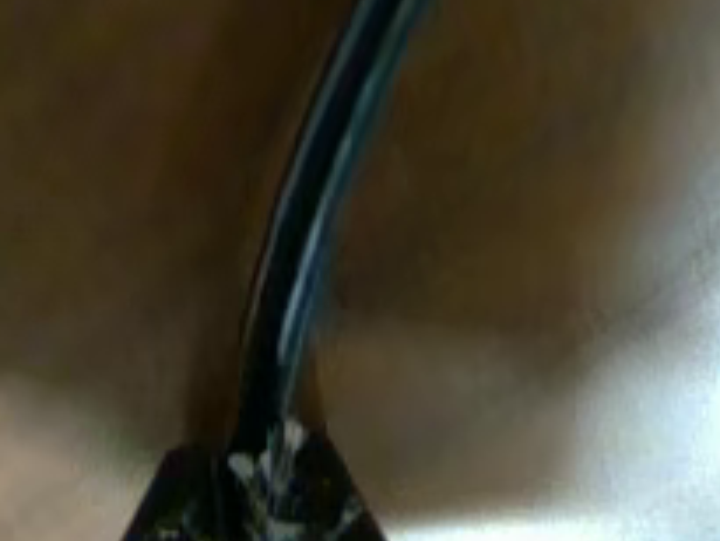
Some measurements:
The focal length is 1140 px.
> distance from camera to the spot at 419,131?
about 8.2 centimetres
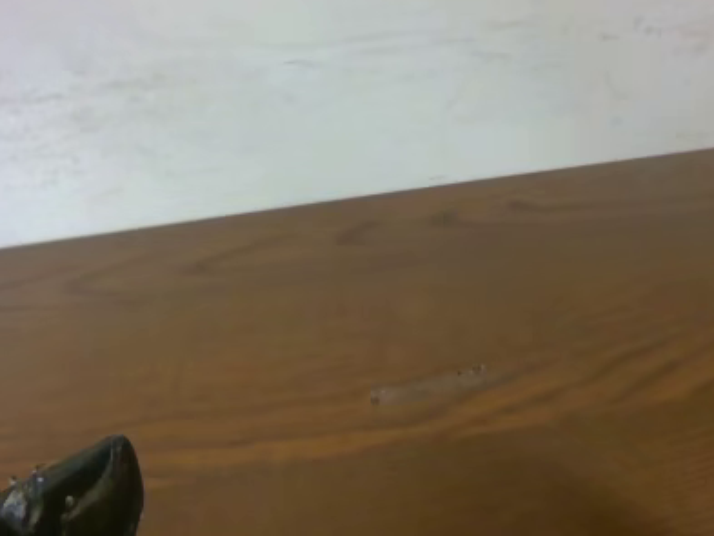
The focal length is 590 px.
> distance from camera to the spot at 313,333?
about 42.5 centimetres
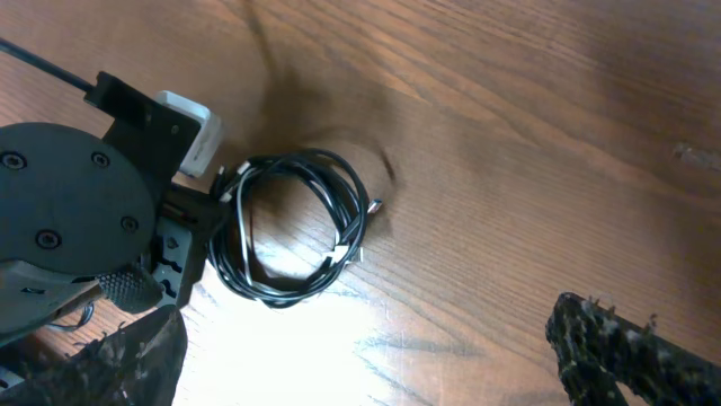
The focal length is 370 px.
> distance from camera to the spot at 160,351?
about 8.8 centimetres
